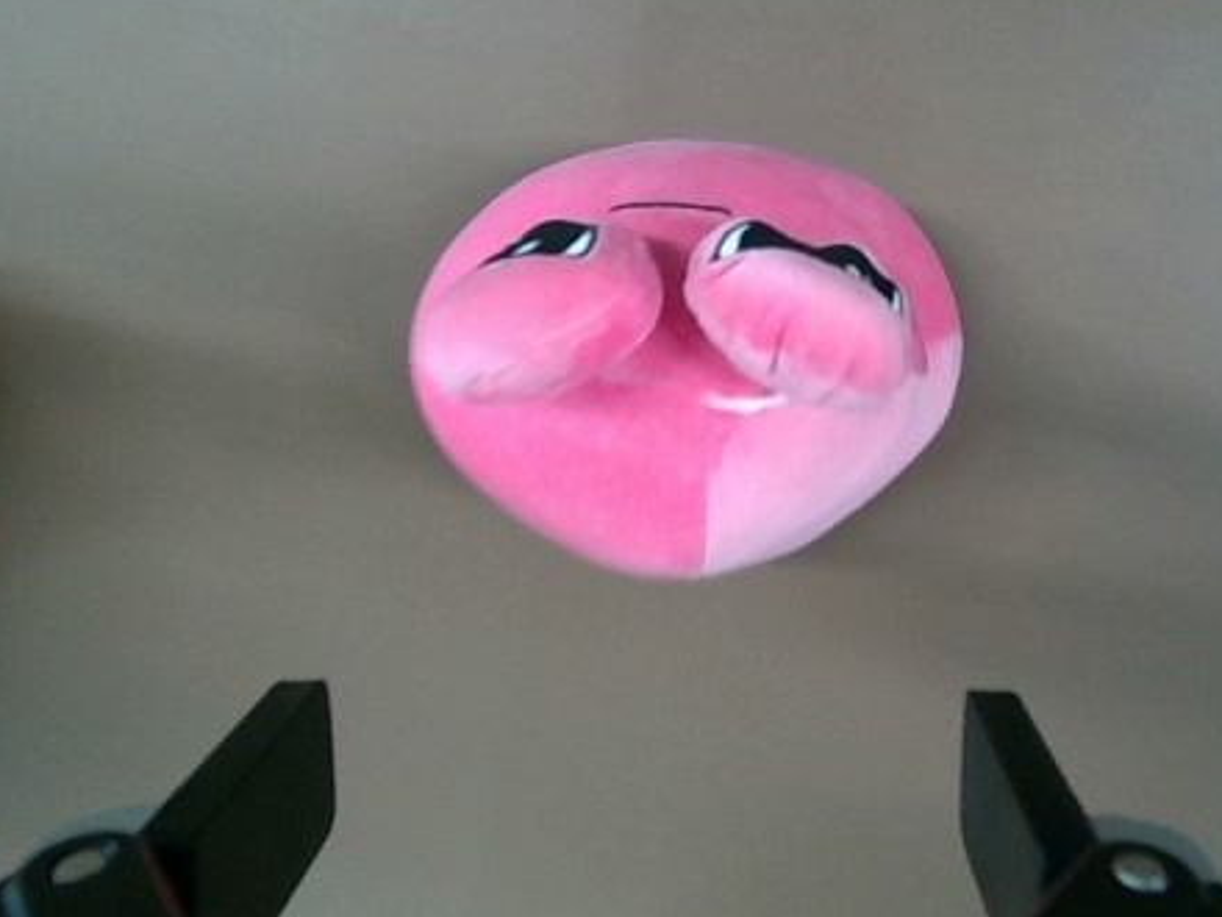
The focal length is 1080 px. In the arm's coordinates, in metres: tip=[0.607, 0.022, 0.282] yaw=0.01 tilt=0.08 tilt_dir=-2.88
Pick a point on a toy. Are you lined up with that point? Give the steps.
Toy: pixel (687, 345)
Going straight down, the gripper lands at: (723, 468)
Offset right in the picture ≈ -0.008 m
Offset up in the picture ≈ 0.037 m
Picture right, in the arm's axes = (cos(yaw), sin(yaw)) = (cos(0.01), sin(0.01)) = (1.000, 0.010)
Picture up, in the arm's axes = (-sin(yaw), cos(yaw)) = (-0.010, 1.000)
Move = offset right · picture right + offset up · picture up = -0.008 · (1.000, 0.010) + 0.037 · (-0.010, 1.000) = (-0.008, 0.037) m
New position = tip + move = (0.607, 0.022) + (-0.008, 0.037) = (0.599, 0.059) m
Distance to move = √((-0.008)² + 0.037²) = 0.038 m
Lined up (within 0.02 m)? 0.038 ≥ 0.02, so no
